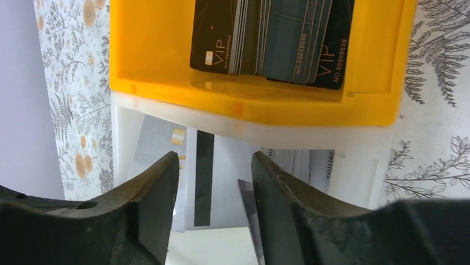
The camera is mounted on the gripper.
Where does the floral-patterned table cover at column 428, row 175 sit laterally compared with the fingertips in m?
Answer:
Right: 0.117 m
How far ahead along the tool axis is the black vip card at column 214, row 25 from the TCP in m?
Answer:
0.115 m
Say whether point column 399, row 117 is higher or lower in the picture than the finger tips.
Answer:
Higher
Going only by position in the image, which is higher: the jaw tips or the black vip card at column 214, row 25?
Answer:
The black vip card at column 214, row 25
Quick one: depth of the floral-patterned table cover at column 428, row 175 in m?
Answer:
0.141 m
